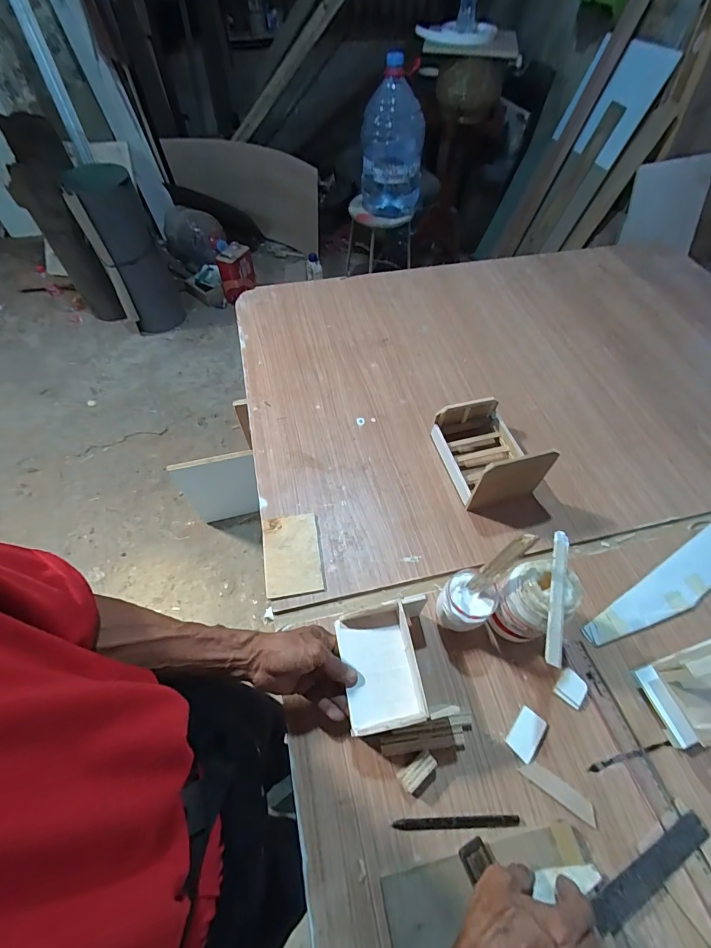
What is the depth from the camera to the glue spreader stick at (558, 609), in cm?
42.6
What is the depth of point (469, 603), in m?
0.481
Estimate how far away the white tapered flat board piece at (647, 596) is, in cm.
56.7
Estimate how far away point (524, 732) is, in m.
0.469
